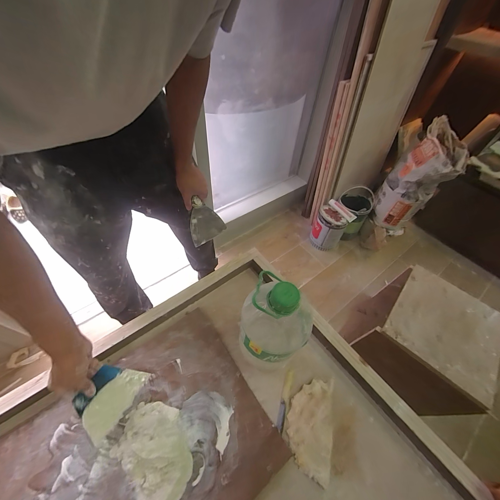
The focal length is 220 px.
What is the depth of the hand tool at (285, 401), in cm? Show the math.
Edge pixels: (290, 369), (279, 432)
True size across the view: about 15.7 cm
Size in pixels = sqrt((290 - 279)^2 + (432 - 369)^2) = 64 px
Depth = focal length * true size / size in pixels = 220 * 15.7 / 64 = 54.0 cm
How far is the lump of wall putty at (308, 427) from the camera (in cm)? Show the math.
Edge pixels: (320, 379), (320, 486)
True size across the view: about 24.5 cm
Size in pixels = 486 - 379 = 107 px
Depth = focal length * true size / size in pixels = 220 * 24.5 / 107 = 50.4 cm
